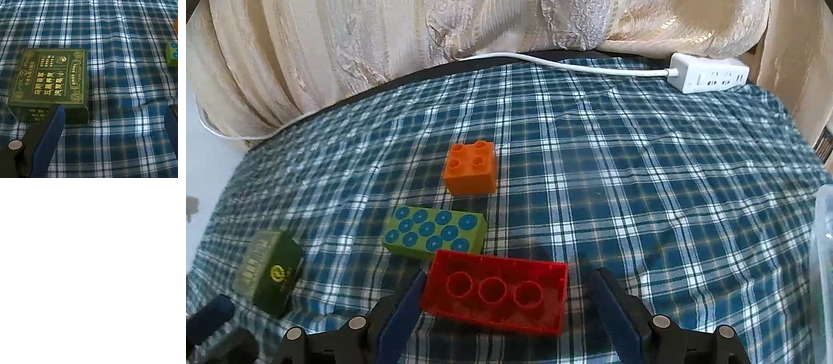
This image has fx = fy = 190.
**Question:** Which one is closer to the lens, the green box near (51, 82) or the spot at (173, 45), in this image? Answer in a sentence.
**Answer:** Depth-wise, of the green box near (51, 82) and the spot at (173, 45), the nearer is the green box near (51, 82).

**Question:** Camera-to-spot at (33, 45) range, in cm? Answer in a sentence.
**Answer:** From where the picture was taken, the spot at (33, 45) is about 22.2 centimetres away.

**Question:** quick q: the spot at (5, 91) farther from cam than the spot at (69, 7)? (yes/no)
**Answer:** no

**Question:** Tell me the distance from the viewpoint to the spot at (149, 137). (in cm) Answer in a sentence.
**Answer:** The depth of the spot at (149, 137) is 16.7 centimetres.

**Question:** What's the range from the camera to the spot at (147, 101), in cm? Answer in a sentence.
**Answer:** The spot at (147, 101) is at a depth of 18.6 centimetres.

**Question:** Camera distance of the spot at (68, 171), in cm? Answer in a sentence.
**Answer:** From the viewpoint of this photo, the spot at (68, 171) is 15.0 centimetres away.

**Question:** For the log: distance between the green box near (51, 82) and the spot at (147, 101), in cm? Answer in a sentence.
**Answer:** From the green box near (51, 82) to the spot at (147, 101) it is 9.6 centimetres.

